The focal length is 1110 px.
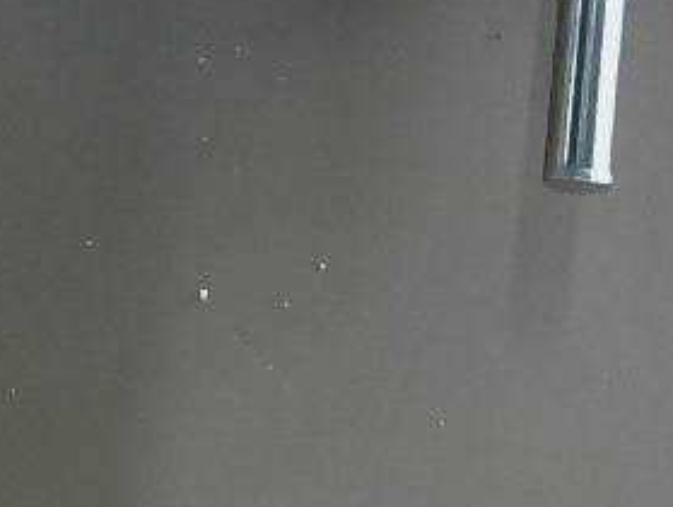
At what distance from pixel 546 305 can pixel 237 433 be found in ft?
0.344

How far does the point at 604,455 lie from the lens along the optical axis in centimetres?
34.8

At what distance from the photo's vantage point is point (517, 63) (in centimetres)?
35.0

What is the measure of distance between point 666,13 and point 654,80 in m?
0.022

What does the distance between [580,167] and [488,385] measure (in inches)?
3.44

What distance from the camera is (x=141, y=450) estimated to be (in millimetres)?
350

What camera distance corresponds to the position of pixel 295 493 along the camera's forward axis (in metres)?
0.349

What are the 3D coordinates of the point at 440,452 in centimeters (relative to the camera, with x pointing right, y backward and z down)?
(3.3, -34.9, 6.3)

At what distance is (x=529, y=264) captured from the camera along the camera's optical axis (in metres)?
0.349

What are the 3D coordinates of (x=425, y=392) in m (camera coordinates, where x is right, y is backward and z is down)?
(0.028, -0.349, 0.044)

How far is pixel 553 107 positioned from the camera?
0.300m

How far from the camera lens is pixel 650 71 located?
1.147 ft

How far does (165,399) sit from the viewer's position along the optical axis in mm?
350

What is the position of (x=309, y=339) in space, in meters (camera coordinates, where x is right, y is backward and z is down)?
(-0.008, -0.350, 0.027)

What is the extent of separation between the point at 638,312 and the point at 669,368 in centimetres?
2.1

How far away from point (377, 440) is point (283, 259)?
0.209 feet

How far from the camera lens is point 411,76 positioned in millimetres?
350

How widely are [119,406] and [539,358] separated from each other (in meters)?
0.131
